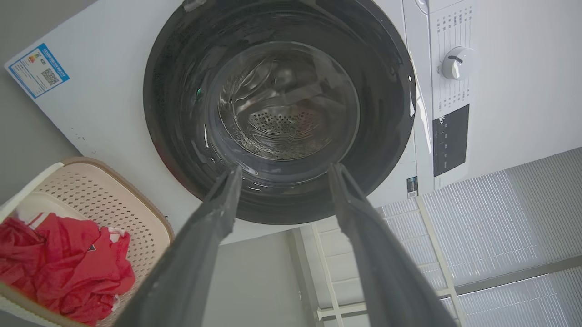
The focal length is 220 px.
pixel (241,294) depth value	96cm
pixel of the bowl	Bowl not visible
the door near (281,27) camera distance	36cm
3D distance between pixel (342,48) and pixel (490,47)	30cm
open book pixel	No open book visible
